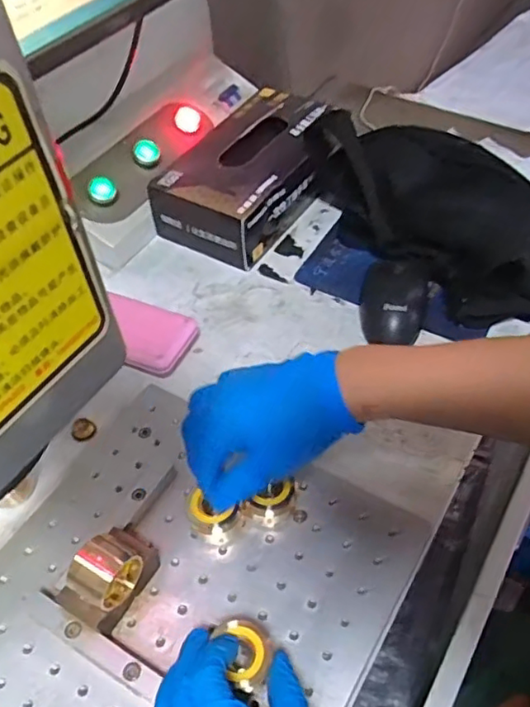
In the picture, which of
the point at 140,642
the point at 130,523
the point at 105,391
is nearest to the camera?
the point at 140,642

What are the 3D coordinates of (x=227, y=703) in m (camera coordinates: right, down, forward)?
(-0.020, 0.182, 0.289)

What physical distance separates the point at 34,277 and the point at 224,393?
267mm

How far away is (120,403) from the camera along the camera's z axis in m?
0.514

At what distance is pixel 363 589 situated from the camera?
397mm

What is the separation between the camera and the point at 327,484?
45.0 centimetres

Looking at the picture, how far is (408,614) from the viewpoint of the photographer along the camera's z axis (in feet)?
1.451

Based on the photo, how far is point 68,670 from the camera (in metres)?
0.369

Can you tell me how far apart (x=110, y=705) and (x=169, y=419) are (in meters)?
0.220

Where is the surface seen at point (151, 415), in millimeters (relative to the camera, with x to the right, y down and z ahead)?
(-97, 54, 500)

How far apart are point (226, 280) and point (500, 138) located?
573mm

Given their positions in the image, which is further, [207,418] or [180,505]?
[180,505]

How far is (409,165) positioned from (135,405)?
0.354 meters

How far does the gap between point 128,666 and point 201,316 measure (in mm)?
328

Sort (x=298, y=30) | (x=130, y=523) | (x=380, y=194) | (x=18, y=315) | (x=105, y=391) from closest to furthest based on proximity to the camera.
1. (x=18, y=315)
2. (x=130, y=523)
3. (x=105, y=391)
4. (x=380, y=194)
5. (x=298, y=30)

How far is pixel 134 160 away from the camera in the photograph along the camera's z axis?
66.0 cm

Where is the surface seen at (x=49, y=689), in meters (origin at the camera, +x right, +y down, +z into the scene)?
(-0.140, 0.218, 0.363)

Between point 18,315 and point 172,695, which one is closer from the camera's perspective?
point 18,315

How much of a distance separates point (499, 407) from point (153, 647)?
10.70 inches

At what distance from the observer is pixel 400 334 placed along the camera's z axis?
1.820ft

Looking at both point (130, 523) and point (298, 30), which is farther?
point (298, 30)

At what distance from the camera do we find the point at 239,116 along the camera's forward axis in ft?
2.270

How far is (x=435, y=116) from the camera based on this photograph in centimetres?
101.8
